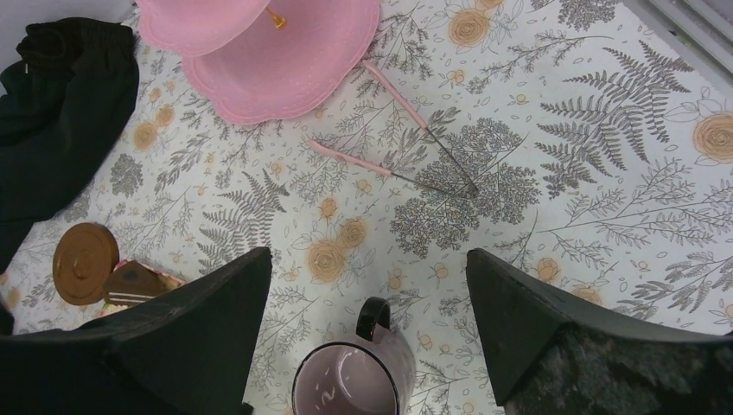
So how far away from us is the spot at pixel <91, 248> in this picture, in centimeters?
About 49.2 centimeters
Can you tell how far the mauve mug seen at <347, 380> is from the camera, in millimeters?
About 343 millimeters
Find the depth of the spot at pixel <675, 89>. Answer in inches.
About 12.4 inches
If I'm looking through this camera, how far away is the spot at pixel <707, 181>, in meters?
About 0.301 meters
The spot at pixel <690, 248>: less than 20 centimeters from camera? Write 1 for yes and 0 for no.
0
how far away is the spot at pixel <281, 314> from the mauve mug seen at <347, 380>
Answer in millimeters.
About 108 millimeters
